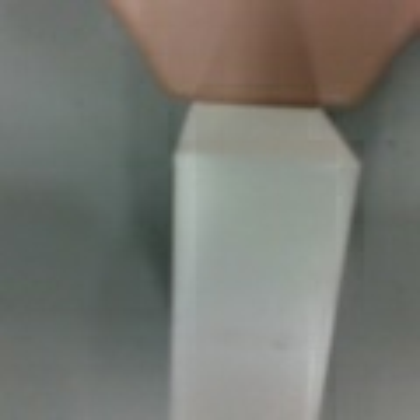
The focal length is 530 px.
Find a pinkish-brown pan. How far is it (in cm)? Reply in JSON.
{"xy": [264, 47], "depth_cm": 7.4}
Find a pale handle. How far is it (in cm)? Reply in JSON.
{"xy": [264, 264], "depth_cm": 5.9}
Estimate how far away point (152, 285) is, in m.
0.108
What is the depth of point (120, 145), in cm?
9.7
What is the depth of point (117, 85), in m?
0.093
